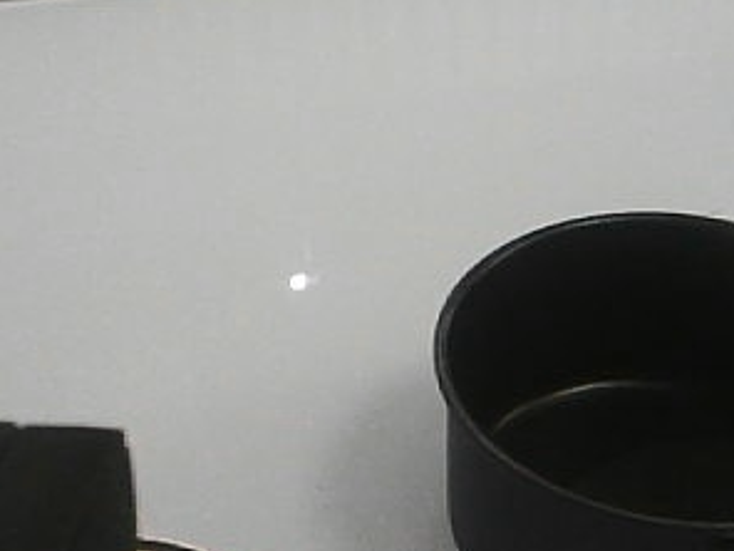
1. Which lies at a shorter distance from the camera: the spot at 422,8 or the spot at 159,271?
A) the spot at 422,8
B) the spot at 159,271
B)
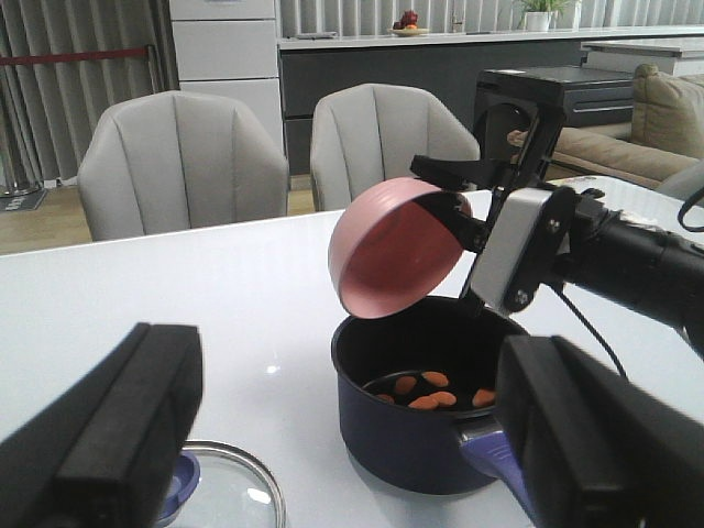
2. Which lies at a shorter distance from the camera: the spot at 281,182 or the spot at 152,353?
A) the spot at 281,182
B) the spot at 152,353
B)
